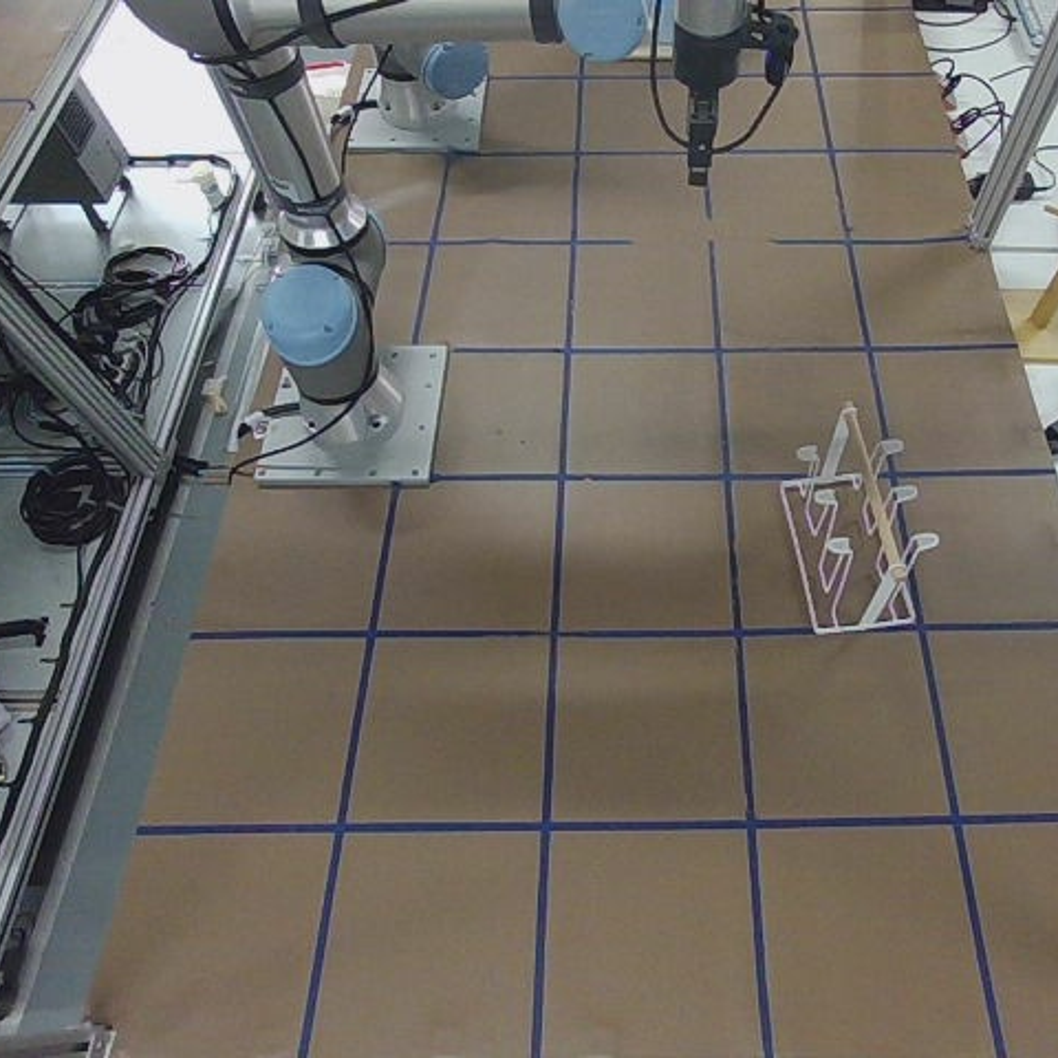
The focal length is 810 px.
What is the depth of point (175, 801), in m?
0.958
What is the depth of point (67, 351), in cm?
167.3
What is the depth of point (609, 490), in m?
1.171
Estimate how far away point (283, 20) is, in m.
0.697
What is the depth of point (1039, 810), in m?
0.950
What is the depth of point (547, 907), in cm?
90.5
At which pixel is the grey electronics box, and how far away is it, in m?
(84, 159), 2.200 m
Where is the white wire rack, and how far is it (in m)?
(856, 560), 1.110 m
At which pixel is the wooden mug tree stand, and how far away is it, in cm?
(1043, 325), 139.5 cm
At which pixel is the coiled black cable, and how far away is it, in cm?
(65, 503), 193.9 cm
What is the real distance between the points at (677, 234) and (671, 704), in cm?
84.0
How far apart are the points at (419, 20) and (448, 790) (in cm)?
79.7
